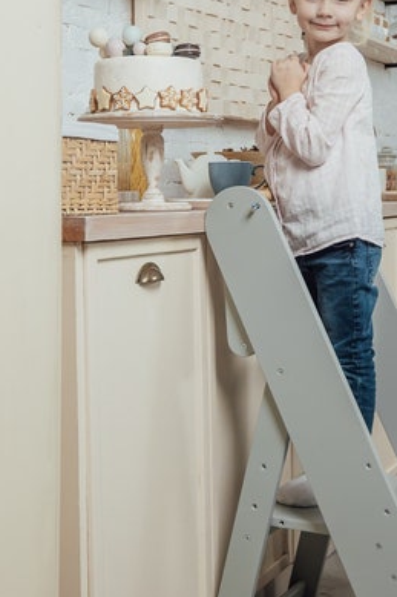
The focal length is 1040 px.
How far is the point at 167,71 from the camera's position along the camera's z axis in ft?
6.24

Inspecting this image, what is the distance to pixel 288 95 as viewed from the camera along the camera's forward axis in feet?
6.25

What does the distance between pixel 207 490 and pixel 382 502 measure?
35 centimetres

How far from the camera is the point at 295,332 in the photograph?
1.77 m

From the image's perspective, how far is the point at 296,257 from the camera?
78.0 inches

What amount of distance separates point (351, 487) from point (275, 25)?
1.99 meters

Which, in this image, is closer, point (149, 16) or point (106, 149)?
point (106, 149)

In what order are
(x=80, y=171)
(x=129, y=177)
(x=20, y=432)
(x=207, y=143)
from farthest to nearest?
(x=207, y=143), (x=129, y=177), (x=80, y=171), (x=20, y=432)

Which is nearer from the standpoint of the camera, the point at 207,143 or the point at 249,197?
the point at 249,197

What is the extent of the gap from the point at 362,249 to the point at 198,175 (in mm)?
592

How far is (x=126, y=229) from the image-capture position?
1632 mm

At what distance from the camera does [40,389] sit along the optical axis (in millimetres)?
1316

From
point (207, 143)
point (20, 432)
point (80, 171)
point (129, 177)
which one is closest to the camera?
point (20, 432)

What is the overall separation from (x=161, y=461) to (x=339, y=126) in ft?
2.20

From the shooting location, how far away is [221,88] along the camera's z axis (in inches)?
119

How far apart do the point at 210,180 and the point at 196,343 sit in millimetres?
536

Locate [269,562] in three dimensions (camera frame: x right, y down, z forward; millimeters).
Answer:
(147, 543, 2190)

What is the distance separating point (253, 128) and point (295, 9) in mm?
1312

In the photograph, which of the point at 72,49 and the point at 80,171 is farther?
the point at 72,49

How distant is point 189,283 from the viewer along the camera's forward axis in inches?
72.1

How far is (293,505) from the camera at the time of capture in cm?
195

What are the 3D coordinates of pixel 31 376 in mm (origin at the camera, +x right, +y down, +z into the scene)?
(-204, 95, 1297)

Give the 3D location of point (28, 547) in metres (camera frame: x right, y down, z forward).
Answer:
(-0.21, 0.30, 1.32)
